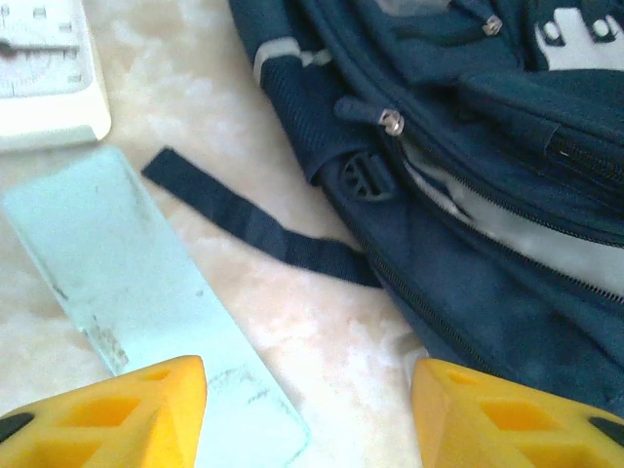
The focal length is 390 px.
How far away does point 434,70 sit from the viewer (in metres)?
0.238

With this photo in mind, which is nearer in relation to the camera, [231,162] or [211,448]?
[211,448]

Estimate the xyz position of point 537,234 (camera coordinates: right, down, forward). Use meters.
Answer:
(0.116, -0.001, 0.189)

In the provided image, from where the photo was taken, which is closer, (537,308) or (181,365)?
(181,365)

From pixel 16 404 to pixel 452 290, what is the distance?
228 mm

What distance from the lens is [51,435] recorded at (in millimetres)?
59

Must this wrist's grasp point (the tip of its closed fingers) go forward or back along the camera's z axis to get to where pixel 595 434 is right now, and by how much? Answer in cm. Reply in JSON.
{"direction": "back", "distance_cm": 3.5}

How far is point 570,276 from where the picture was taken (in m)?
0.184

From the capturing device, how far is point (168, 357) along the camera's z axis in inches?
7.33

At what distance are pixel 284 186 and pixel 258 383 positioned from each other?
12.6 cm

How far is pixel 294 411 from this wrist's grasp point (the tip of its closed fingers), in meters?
0.116

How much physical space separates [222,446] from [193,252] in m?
0.106

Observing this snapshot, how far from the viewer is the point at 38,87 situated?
197 millimetres

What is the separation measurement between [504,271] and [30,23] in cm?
28.8

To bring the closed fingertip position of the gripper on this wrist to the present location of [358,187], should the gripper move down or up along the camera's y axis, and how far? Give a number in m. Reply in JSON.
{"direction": "up", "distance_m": 0.063}

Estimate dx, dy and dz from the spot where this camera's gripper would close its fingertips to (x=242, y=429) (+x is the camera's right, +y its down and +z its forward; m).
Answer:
(-0.032, 0.059, 0.092)

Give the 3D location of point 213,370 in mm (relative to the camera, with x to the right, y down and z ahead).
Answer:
(-46, 66, 190)

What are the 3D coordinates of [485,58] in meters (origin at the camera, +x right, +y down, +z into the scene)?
(0.125, -0.124, 0.265)

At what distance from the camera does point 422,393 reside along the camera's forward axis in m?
0.086

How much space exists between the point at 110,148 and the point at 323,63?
13.5 cm

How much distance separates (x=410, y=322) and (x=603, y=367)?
93 millimetres

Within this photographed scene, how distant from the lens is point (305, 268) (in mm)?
246

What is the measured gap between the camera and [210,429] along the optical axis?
0.182 metres

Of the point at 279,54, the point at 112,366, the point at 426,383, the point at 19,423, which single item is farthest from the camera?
the point at 279,54

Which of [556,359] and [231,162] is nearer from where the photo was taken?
[556,359]

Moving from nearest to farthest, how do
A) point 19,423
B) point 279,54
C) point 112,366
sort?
point 19,423 → point 112,366 → point 279,54

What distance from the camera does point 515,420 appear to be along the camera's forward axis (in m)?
0.072
